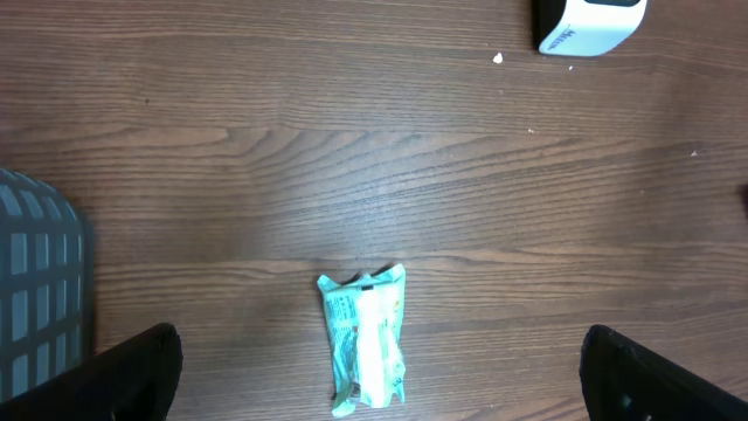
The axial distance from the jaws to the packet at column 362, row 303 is 19.1 centimetres.
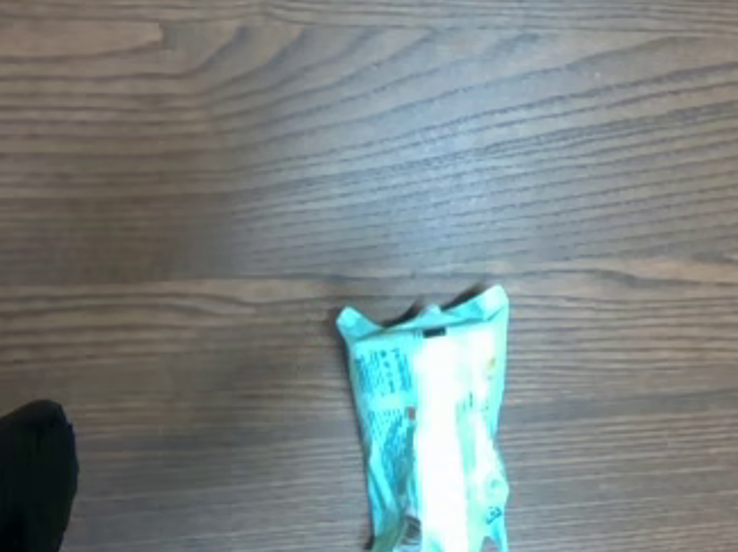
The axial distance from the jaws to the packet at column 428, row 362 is 19.1 centimetres.
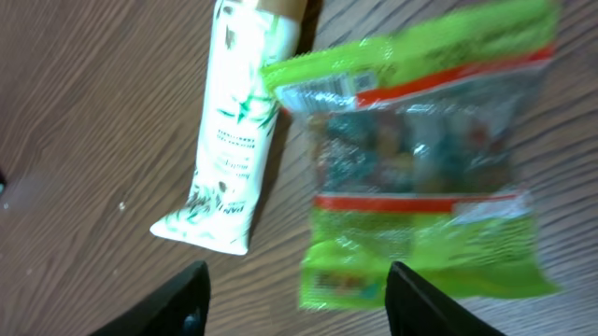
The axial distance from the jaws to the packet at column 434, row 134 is 8.4 centimetres.
